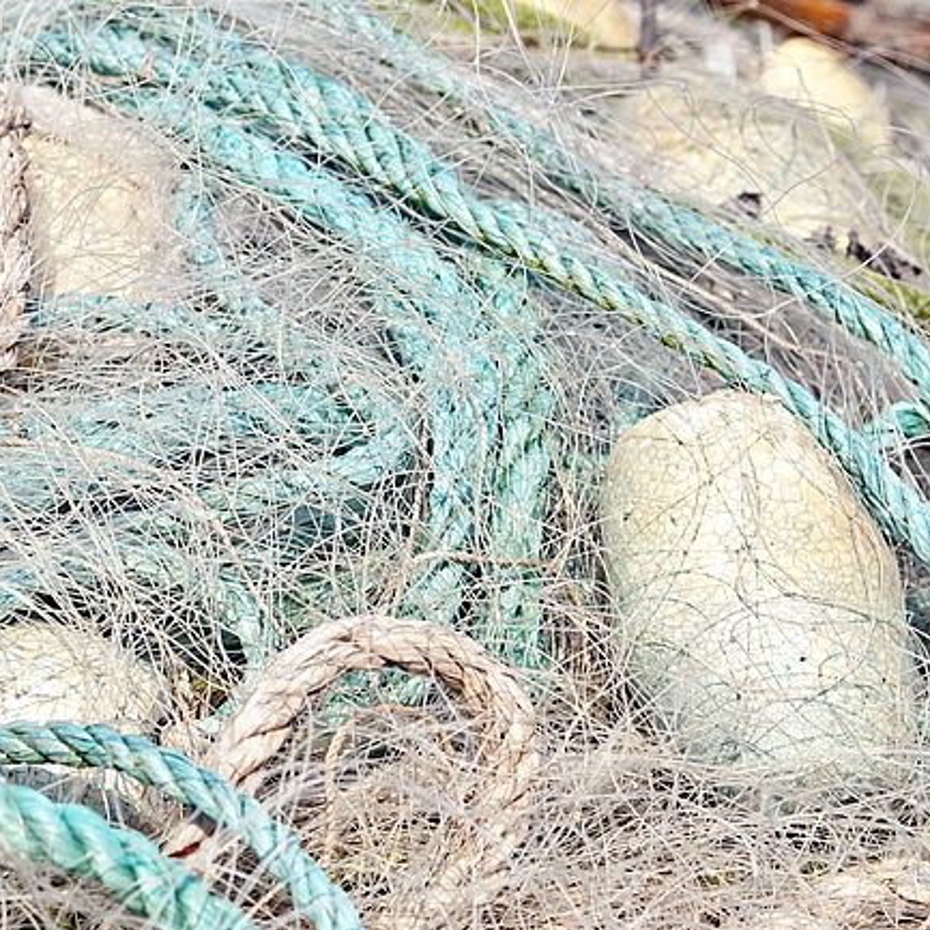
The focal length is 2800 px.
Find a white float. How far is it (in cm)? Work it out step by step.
Location: (754, 589)
Opposite edges: (660, 413), (849, 769)
Apparent size = √((849 − 660)² + (769 − 413)²) = 403 px
Real size ≈ 13.5 cm
Depth = focal length × real size / apparent size = 2800 × 13.5 / 403 = 93.8 cm
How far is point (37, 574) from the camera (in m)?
0.91
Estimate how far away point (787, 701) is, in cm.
91.6
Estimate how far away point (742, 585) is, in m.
0.93
